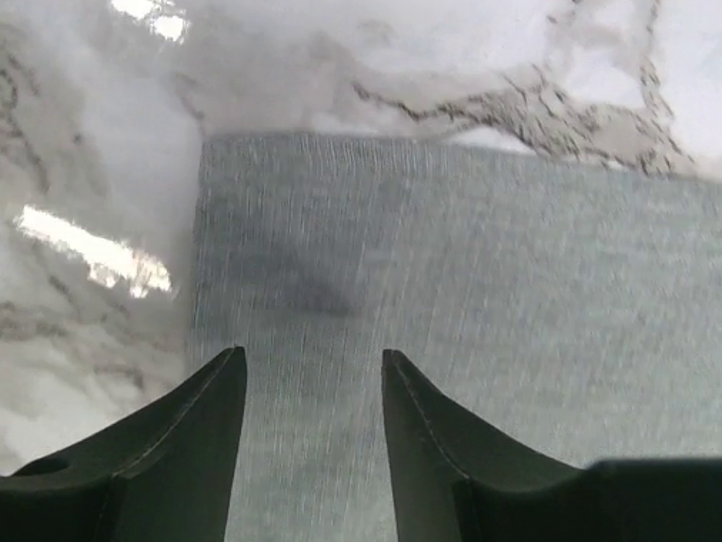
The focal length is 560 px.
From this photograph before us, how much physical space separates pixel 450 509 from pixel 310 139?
0.104 meters

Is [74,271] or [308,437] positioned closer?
[74,271]

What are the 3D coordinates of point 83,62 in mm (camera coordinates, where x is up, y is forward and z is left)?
(49, 130, 65)

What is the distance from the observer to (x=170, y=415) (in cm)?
9.6

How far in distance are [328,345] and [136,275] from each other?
58 millimetres

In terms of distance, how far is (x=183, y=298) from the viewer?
154 mm

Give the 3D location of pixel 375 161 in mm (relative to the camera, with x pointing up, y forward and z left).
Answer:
(29, 150, -4)

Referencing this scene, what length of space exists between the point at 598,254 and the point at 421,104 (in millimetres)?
72

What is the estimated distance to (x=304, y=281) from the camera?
0.158 m

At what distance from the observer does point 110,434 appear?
3.43 inches

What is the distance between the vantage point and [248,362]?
0.164 metres

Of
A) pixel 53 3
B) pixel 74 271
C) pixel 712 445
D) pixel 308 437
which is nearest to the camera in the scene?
pixel 53 3

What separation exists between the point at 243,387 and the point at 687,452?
16.6cm

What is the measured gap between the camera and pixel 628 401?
0.632 ft

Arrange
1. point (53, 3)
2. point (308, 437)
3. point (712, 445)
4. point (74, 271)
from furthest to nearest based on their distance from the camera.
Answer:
point (712, 445) → point (308, 437) → point (74, 271) → point (53, 3)

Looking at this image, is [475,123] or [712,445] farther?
[712,445]

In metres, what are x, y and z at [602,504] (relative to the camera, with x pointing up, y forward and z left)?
(-0.015, 0.036, -0.015)

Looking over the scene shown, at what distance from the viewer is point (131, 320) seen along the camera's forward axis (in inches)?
6.04

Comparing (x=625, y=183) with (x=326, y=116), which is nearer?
(x=326, y=116)

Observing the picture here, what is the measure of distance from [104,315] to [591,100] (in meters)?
0.145

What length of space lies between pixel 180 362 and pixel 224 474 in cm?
4.9

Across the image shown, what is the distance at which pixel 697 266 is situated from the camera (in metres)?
0.178

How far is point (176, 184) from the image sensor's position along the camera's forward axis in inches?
5.63
